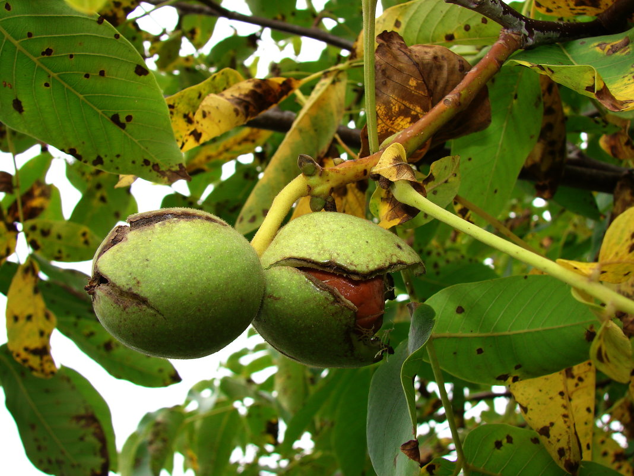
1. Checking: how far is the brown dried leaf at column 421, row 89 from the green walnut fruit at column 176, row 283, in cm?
10.7 centimeters
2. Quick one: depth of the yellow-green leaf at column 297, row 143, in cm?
32.6 centimeters
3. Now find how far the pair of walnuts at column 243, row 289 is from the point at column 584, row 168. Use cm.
20.1 centimeters
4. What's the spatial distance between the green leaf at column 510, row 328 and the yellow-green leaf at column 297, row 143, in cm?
10.3 centimeters
